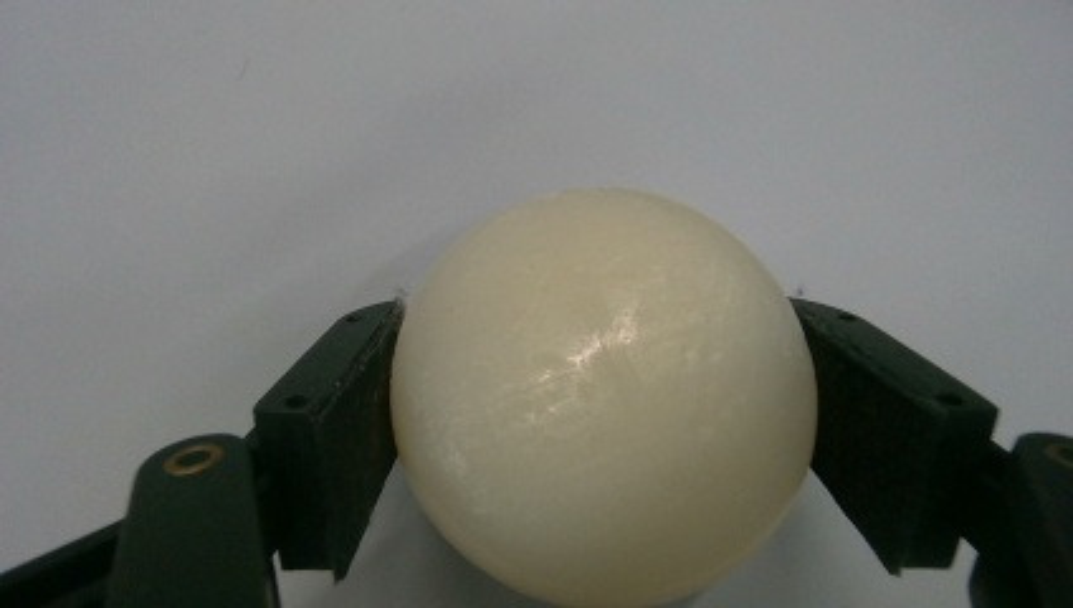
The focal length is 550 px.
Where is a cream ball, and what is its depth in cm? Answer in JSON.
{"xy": [606, 381], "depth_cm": 7.0}
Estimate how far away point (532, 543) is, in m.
0.067
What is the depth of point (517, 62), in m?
0.151
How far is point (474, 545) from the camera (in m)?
0.069
